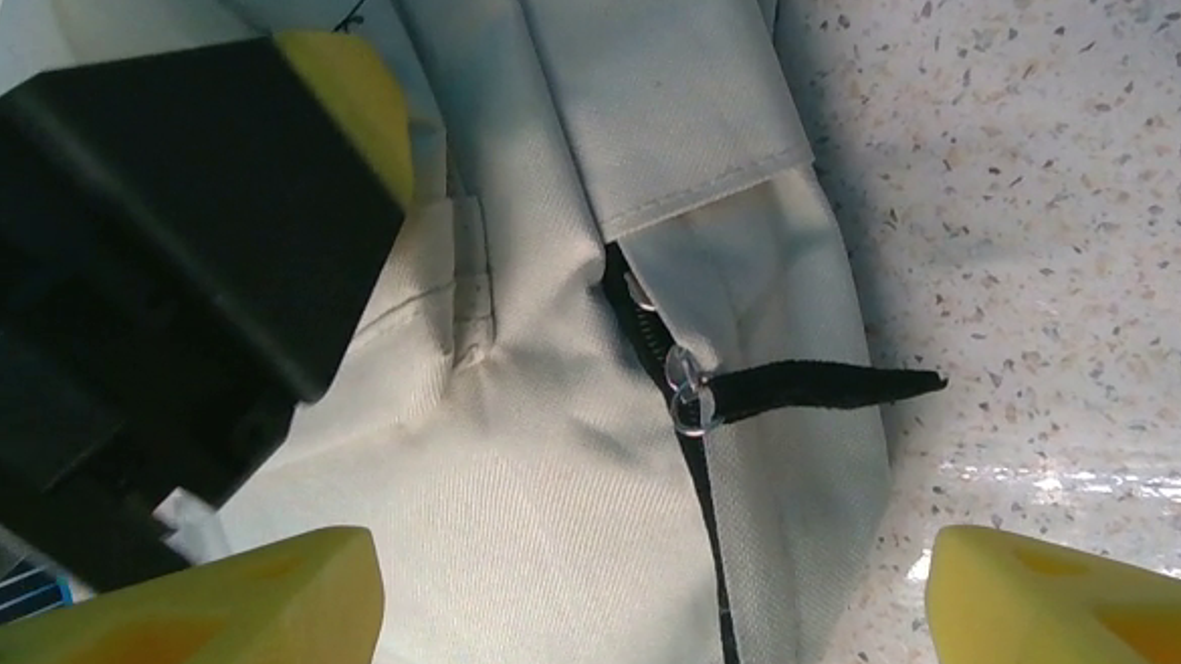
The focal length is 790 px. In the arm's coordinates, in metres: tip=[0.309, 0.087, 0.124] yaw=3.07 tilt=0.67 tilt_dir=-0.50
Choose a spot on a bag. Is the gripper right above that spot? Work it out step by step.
Bag: at (612, 574)
Where the gripper would land: (894, 373)
Error right in the image ≈ -0.054 m
Error up in the image ≈ -0.053 m
Image right, in the arm's axes = (cos(yaw), sin(yaw)) = (cos(3.07), sin(3.07)) = (-0.997, 0.072)
Image up, in the arm's axes = (-sin(yaw), cos(yaw)) = (-0.072, -0.997)
Move = error right · image right + error up · image up = -0.054 · (-0.997, 0.072) + (-0.053) · (-0.072, -0.997) = (0.058, 0.049) m
Target = tip + move = (0.309, 0.087) + (0.058, 0.049) = (0.367, 0.136) m
Length of the move = √(0.058² + 0.049²) = 0.076 m
Lined up (within 0.02 m)? 0.076 ≥ 0.02, so no
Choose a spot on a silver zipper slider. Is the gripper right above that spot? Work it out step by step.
Silver zipper slider: at (689, 382)
Where the gripper would land: (894, 373)
Error right in the image ≈ -0.031 m
Error up in the image ≈ 0.000 m
Image right, in the arm's axes = (cos(yaw), sin(yaw)) = (cos(3.07), sin(3.07)) = (-0.997, 0.072)
Image up, in the arm's axes = (-sin(yaw), cos(yaw)) = (-0.072, -0.997)
Move = error right · image right + error up · image up = -0.031 · (-0.997, 0.072) + 0.000 · (-0.072, -0.997) = (0.031, -0.002) m
Target = tip + move = (0.309, 0.087) + (0.031, -0.002) = (0.340, 0.085) m
Length of the move = √(0.031² + (-0.002)²) = 0.031 m
Lined up (within 0.02 m)? 0.031 ≥ 0.02, so no
